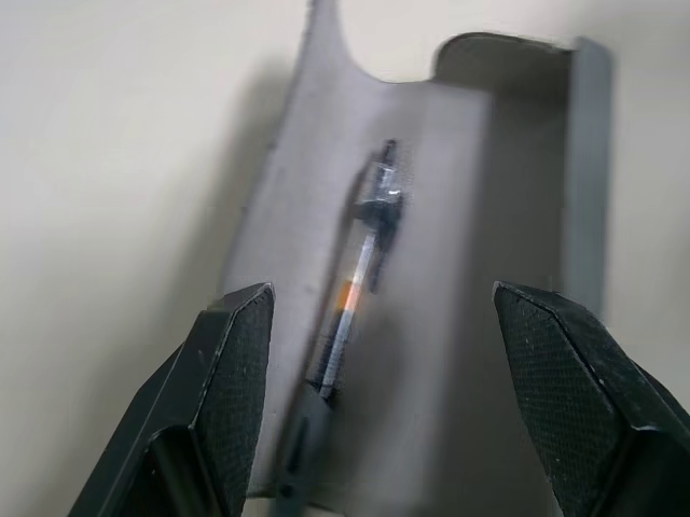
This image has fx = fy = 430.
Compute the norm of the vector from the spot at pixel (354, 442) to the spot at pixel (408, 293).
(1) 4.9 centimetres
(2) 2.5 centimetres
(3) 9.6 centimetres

(1)

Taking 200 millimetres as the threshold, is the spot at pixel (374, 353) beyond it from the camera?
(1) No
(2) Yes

(1)

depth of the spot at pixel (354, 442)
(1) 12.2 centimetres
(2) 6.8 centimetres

(1)

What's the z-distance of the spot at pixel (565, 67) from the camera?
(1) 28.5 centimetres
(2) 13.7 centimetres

(2)

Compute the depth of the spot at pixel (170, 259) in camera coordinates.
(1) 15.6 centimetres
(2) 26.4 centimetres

(1)

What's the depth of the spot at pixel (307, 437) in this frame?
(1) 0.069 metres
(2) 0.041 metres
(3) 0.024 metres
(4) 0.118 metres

(4)

